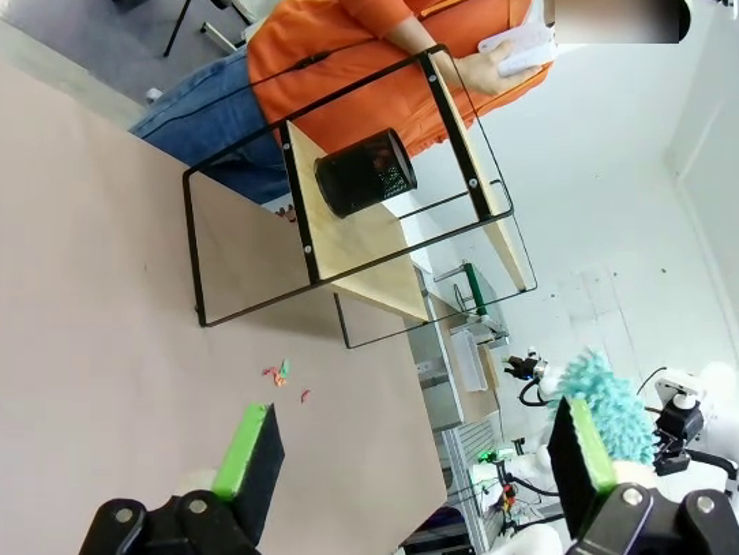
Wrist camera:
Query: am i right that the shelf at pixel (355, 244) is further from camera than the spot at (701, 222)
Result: no
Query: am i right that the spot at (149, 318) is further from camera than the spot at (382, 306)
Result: no
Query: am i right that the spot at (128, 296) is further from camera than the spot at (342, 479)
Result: no
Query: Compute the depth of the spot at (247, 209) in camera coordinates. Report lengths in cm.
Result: 78.5 centimetres
